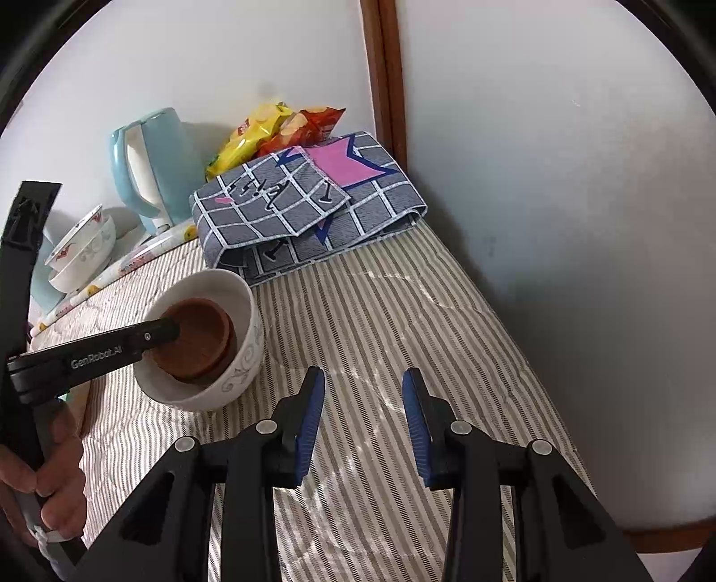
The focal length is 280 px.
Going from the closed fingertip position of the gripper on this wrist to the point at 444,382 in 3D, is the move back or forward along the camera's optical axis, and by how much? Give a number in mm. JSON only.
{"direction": "forward", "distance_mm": 71}

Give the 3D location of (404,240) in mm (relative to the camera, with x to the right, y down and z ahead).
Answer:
(46, -72, 301)

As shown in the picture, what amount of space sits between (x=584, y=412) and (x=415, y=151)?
0.542 meters

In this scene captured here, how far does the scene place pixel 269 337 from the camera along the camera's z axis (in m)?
0.238

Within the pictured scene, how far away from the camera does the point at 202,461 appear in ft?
0.198

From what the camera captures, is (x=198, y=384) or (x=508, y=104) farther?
(x=508, y=104)

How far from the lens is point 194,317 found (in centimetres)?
19.3

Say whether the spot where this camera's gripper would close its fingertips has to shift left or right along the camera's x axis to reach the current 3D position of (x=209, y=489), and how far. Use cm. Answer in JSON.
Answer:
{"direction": "left", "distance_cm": 4.5}

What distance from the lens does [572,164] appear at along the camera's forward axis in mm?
186

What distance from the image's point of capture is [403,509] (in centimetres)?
14.6

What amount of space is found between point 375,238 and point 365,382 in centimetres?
16.4

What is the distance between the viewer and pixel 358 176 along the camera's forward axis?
1.013ft

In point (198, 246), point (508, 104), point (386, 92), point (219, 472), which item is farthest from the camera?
point (386, 92)

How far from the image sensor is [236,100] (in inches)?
14.53

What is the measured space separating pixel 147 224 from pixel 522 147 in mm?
561

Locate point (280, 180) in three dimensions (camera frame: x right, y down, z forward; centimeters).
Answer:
(-10.4, -15.6, 31.1)

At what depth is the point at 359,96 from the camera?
448mm

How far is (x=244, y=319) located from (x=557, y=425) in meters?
0.267

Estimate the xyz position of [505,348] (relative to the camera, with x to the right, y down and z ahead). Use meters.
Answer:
(0.122, 0.037, 0.212)

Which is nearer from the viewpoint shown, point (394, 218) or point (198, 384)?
point (198, 384)

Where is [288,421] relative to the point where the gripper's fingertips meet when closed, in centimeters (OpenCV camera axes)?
(-2.5, 0.1, -4.9)

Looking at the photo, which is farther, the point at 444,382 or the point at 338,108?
the point at 338,108

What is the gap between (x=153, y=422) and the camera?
0.188 meters

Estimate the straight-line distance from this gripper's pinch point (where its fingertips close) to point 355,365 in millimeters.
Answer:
88

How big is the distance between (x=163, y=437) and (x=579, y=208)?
0.457 meters

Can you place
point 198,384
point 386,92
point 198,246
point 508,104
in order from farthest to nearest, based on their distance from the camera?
1. point 386,92
2. point 198,246
3. point 508,104
4. point 198,384

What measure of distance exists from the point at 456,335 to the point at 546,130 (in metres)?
0.237
